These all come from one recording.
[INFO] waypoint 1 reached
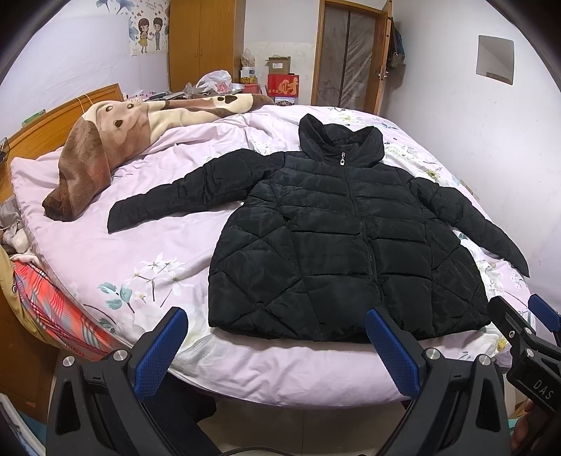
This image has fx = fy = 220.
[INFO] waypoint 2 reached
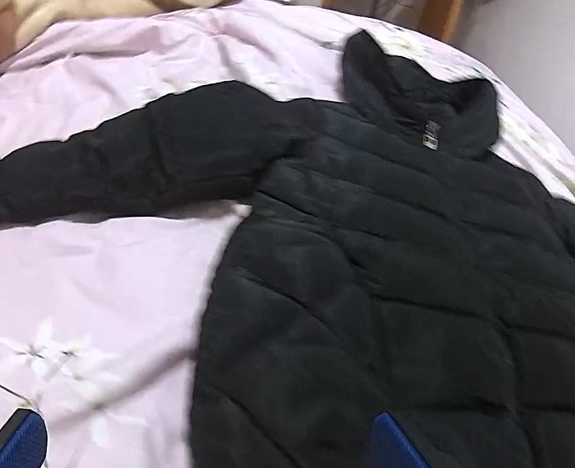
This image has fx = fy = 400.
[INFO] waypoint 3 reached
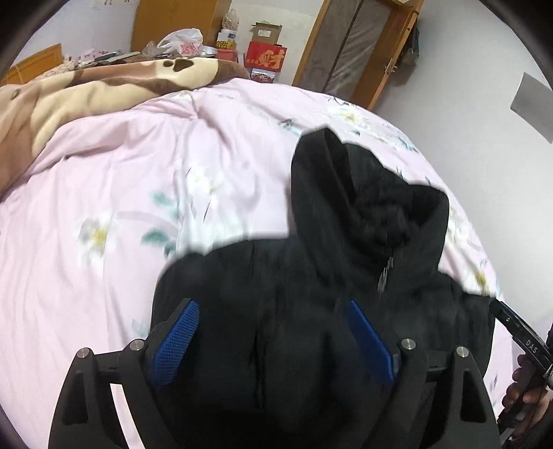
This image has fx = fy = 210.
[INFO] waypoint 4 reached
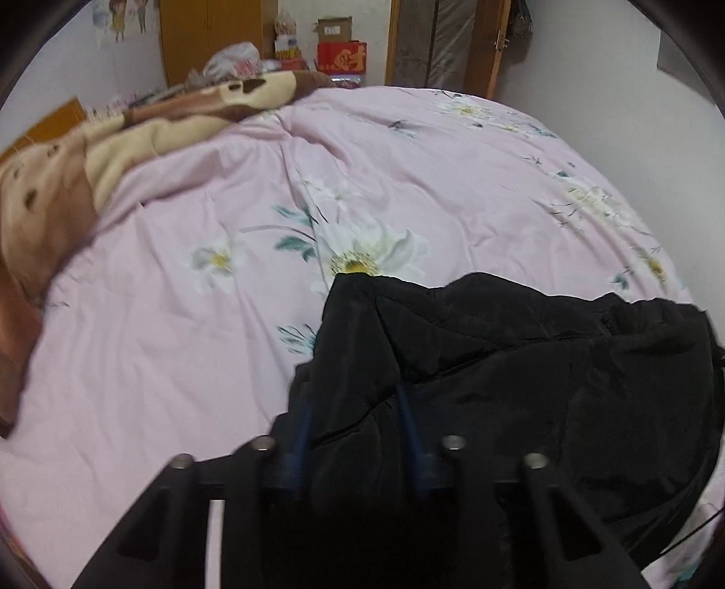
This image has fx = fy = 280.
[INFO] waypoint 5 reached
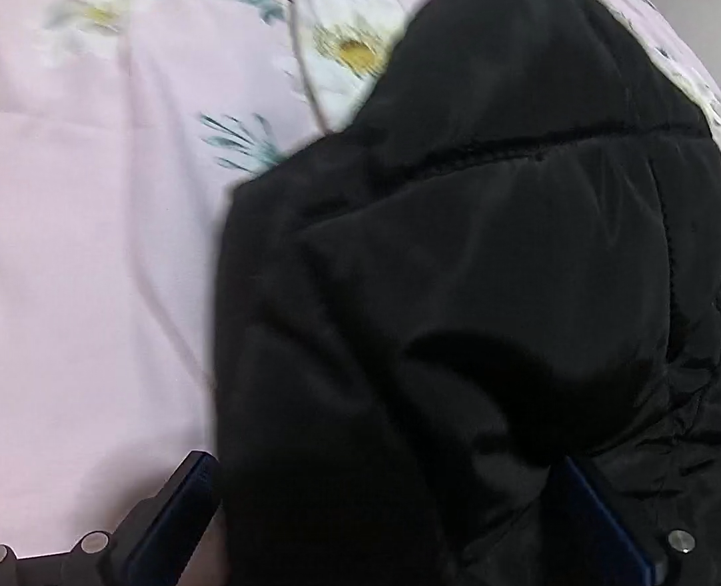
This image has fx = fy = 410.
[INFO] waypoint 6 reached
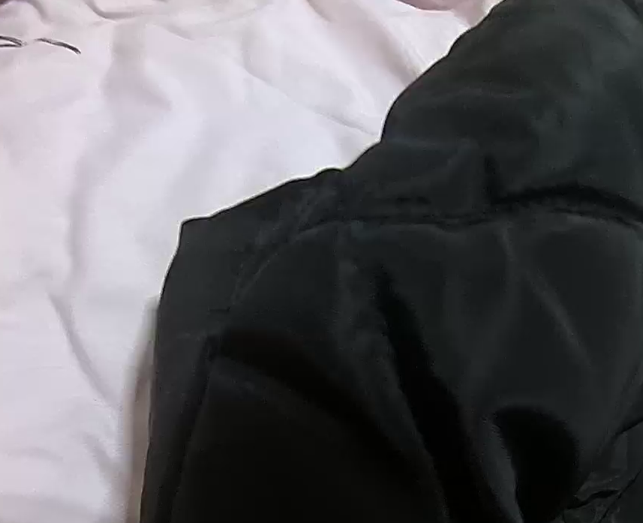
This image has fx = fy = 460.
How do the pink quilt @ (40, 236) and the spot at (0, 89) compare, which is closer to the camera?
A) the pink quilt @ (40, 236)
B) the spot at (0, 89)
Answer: A)
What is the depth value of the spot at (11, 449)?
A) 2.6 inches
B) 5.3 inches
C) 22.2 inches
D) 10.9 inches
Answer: B)
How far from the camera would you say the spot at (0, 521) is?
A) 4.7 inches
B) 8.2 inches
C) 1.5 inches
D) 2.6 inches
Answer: A)
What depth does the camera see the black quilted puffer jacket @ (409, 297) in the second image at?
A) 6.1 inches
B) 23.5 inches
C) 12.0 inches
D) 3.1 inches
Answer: C)
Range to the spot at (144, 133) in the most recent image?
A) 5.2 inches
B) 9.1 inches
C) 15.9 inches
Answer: B)
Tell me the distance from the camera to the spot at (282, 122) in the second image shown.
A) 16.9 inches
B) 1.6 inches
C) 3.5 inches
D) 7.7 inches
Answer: A)
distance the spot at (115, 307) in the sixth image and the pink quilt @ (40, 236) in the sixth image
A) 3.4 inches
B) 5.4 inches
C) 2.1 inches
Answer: C)
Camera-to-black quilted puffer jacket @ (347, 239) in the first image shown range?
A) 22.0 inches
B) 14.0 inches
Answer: B)
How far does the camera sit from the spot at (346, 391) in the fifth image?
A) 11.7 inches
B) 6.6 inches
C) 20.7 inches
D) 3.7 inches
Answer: D)
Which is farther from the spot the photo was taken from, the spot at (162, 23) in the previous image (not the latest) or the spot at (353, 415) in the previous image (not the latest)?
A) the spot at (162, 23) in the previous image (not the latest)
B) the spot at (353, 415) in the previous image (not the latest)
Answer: A)
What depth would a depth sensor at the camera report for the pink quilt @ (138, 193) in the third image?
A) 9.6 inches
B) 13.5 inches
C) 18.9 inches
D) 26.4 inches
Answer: A)
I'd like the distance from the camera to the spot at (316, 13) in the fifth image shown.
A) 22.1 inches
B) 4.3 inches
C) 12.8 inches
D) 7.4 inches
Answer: D)
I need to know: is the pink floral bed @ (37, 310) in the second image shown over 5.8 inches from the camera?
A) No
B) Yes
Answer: B)
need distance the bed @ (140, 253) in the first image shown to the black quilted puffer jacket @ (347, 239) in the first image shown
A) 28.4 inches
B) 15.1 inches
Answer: B)
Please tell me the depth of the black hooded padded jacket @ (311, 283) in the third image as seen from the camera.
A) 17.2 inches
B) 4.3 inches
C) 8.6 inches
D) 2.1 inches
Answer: C)
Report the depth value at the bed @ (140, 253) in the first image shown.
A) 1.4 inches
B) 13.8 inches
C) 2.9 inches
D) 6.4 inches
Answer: B)
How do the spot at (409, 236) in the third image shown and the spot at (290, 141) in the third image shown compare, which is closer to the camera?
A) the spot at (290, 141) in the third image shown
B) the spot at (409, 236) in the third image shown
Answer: B)
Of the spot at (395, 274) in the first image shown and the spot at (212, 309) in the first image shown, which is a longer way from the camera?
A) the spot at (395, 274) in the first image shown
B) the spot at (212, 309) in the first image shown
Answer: A)
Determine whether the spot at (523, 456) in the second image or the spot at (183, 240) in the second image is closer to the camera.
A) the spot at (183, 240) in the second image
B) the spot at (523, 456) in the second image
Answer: B)
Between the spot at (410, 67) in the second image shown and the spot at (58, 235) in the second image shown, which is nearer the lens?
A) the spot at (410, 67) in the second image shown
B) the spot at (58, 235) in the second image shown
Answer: B)
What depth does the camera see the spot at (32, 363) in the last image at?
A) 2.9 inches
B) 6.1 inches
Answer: B)
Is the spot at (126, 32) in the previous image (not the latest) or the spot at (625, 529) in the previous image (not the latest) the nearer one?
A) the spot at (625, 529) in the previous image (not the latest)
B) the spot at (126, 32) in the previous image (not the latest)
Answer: A)
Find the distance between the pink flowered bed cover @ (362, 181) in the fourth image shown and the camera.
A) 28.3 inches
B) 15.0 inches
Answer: B)
